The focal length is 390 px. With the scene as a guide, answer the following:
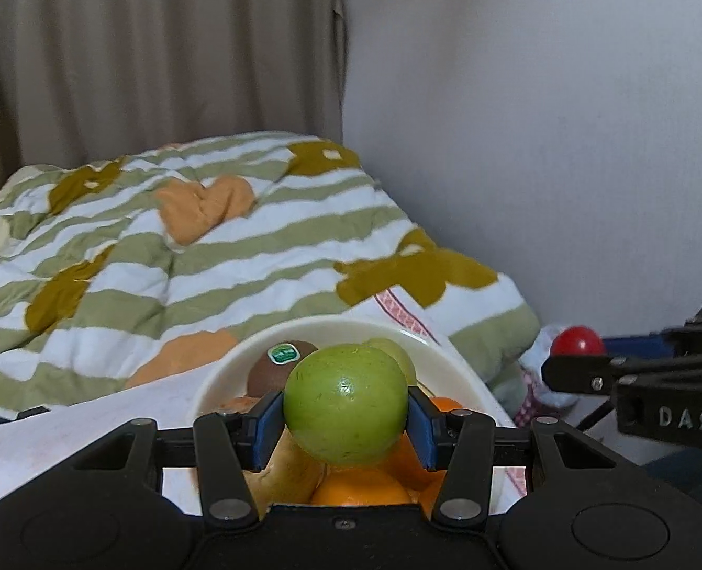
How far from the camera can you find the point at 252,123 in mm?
1270

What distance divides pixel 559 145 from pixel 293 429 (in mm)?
672

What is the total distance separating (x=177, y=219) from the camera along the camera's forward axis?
695 millimetres

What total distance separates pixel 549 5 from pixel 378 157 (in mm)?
694

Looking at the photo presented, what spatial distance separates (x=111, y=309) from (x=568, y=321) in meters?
0.80

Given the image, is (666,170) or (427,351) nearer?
(427,351)

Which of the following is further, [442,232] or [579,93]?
[442,232]

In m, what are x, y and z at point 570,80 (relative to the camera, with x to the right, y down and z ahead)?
(0.369, -0.353, 0.520)

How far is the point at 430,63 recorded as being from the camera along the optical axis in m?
0.80

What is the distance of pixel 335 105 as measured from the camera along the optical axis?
3.974 feet

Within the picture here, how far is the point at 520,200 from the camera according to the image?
0.72 metres

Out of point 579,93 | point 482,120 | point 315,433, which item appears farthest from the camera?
point 482,120

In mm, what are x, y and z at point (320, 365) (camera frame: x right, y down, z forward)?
(-11, 29, 137)

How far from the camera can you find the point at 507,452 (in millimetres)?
94

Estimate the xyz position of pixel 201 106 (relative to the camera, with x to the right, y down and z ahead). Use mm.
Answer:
(-488, -598, 1134)

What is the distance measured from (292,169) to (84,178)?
0.59 m

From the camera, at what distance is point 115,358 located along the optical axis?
1.524 feet

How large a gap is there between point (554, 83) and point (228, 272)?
2.187ft

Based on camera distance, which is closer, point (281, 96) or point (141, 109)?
point (141, 109)

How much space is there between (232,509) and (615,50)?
2.287ft

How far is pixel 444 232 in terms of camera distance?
95.8cm

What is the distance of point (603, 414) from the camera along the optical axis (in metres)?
0.45

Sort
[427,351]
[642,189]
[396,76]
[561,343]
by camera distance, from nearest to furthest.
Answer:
1. [561,343]
2. [427,351]
3. [642,189]
4. [396,76]
